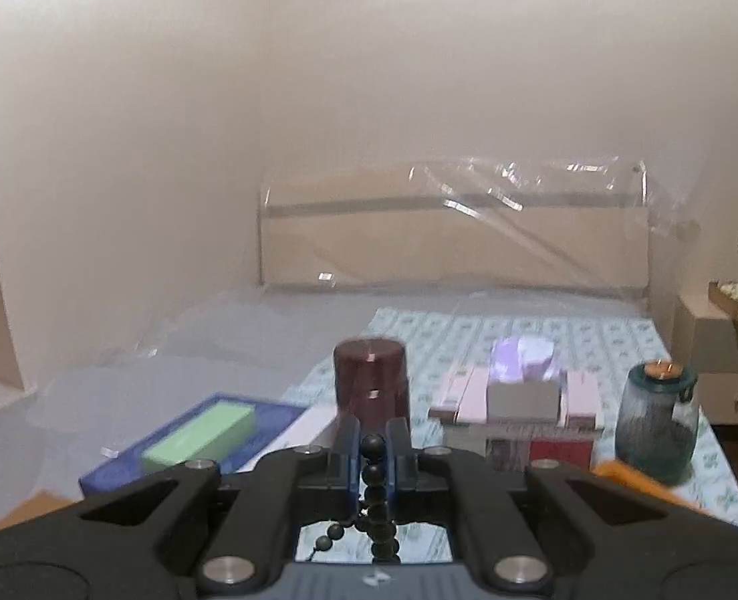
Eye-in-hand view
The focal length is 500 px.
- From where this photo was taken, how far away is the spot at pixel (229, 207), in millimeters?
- 1919 millimeters
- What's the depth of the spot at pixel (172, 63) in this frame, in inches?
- 60.4 inches
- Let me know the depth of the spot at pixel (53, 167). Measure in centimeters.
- 113.8 centimeters
